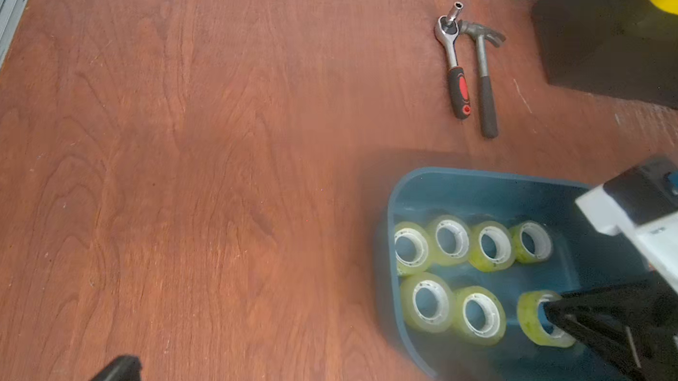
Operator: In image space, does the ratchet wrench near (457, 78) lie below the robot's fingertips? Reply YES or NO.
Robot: NO.
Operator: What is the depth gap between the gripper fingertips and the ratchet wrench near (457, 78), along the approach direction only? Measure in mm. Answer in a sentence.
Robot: Along the gripper's pointing direction, the ratchet wrench near (457, 78) lies ahead of the fingertips by 354 mm.
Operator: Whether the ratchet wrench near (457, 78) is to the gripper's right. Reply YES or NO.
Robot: YES
